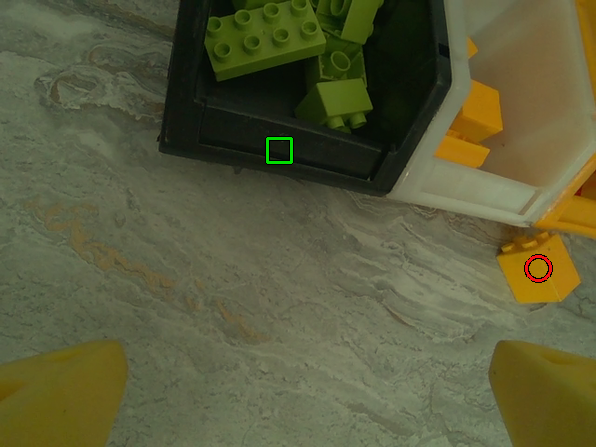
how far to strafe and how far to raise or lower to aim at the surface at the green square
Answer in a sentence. To point right at the surface at the green square, I need to shift 1.3 centimeters left and 2.9 centimeters up.
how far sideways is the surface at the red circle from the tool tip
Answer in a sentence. To line the gripper up with the surface at the red circle, it needs to move 15.9 centimeters right.
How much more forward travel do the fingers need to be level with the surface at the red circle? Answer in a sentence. Along the gripper's pointing direction, the surface at the red circle lies ahead of the fingertips by 14.4 centimeters.
